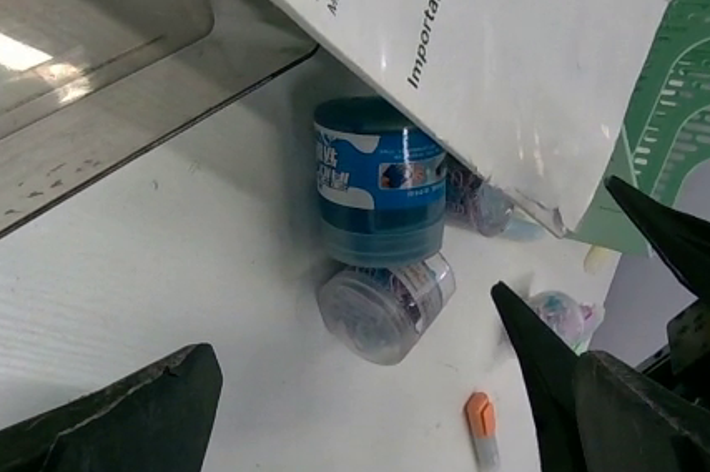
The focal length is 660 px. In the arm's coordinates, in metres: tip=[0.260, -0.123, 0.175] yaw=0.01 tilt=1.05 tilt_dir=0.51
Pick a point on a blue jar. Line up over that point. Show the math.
Blue jar: pixel (383, 172)
Going straight down, the gripper lands at: (28, 225)
Offset right in the picture ~ 0.129 m
Offset up in the picture ~ -0.003 m
Picture right, in the arm's axes = (cos(yaw), sin(yaw)) = (cos(0.01), sin(0.01)) = (1.000, 0.010)
Picture up, in the arm's axes = (-sin(yaw), cos(yaw)) = (-0.010, 1.000)
Move = offset right * picture right + offset up * picture up = 0.129 * (1.000, 0.010) + (-0.003) * (-0.010, 1.000) = (0.129, -0.002) m
Goal = tip + move = (0.260, -0.123) + (0.129, -0.002) = (0.389, -0.125) m
Distance to move = sqrt(0.129**2 + (-0.002)**2) = 0.129 m
Lined up before moving (within 0.02 m)? 0.129 >= 0.02, so no
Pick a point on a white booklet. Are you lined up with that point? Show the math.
White booklet: pixel (497, 5)
Going straight down, the gripper lands at: (28, 225)
Offset right in the picture ~ 0.164 m
Offset up in the picture ~ 0.066 m
Picture right, in the arm's axes = (cos(yaw), sin(yaw)) = (cos(0.01), sin(0.01)) = (1.000, 0.010)
Picture up, in the arm's axes = (-sin(yaw), cos(yaw)) = (-0.010, 1.000)
Move = offset right * picture right + offset up * picture up = 0.164 * (1.000, 0.010) + 0.066 * (-0.010, 1.000) = (0.163, 0.068) m
Goal = tip + move = (0.260, -0.123) + (0.163, 0.068) = (0.423, -0.055) m
Distance to move = sqrt(0.163**2 + 0.068**2) = 0.177 m
Lined up (within 0.02 m)? 0.177 >= 0.02, so no
